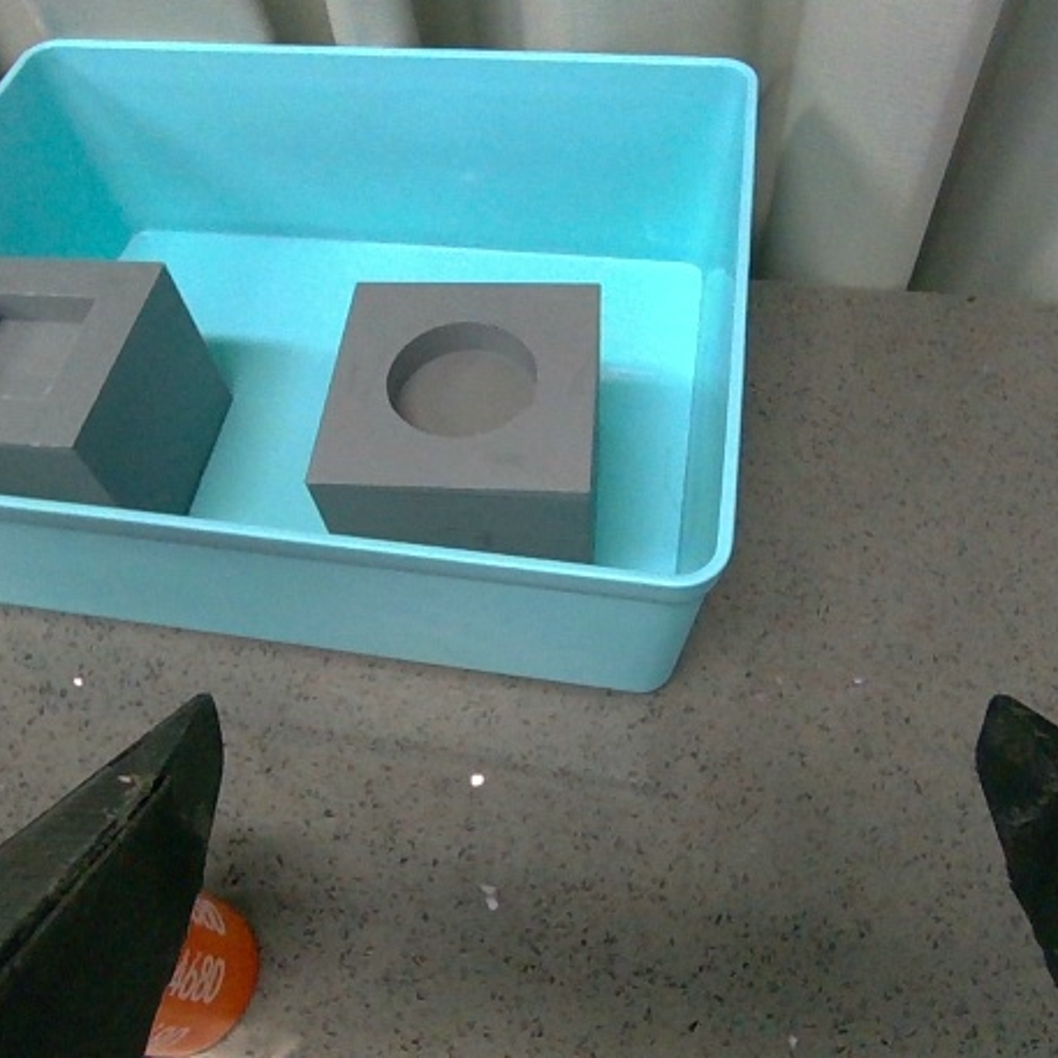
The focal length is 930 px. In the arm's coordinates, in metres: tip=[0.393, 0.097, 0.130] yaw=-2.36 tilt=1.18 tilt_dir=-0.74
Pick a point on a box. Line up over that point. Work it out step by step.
Box: pixel (285, 177)
Spot straight below the gripper: (608, 1031)
Error right in the image ≈ -0.134 m
Error up in the image ≈ 0.351 m
Image right, in the arm's axes = (cos(yaw), sin(yaw)) = (cos(-2.36), sin(-2.36)) = (-0.710, -0.704)
Image up, in the arm's axes = (-sin(yaw), cos(yaw)) = (0.704, -0.710)
Move = error right * image right + error up * image up = -0.134 * (-0.710, -0.704) + 0.351 * (0.704, -0.710) = (0.342, -0.155) m
Goal = tip + move = (0.393, 0.097) + (0.342, -0.155) = (0.735, -0.058) m
Distance to move = sqrt(0.342^2 + (-0.155)^2) = 0.375 m
Lined up to begin with (within 0.02 m)? 0.375 >= 0.02, so no
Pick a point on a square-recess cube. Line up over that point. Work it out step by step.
Square-recess cube: pixel (45, 376)
Spot straight below the gripper: (608, 1031)
Error right in the image ≈ -0.196 m
Error up in the image ≈ 0.203 m
Image right, in the arm's axes = (cos(yaw), sin(yaw)) = (cos(-2.36), sin(-2.36)) = (-0.710, -0.704)
Image up, in the arm's axes = (-sin(yaw), cos(yaw)) = (0.704, -0.710)
Move = error right * image right + error up * image up = -0.196 * (-0.710, -0.704) + 0.203 * (0.704, -0.710) = (0.282, -0.006) m
Goal = tip + move = (0.393, 0.097) + (0.282, -0.006) = (0.675, 0.091) m
Distance to move = sqrt(0.282^2 + (-0.006)^2) = 0.282 m
Lined up to begin with (within 0.02 m)? 0.282 >= 0.02, so no
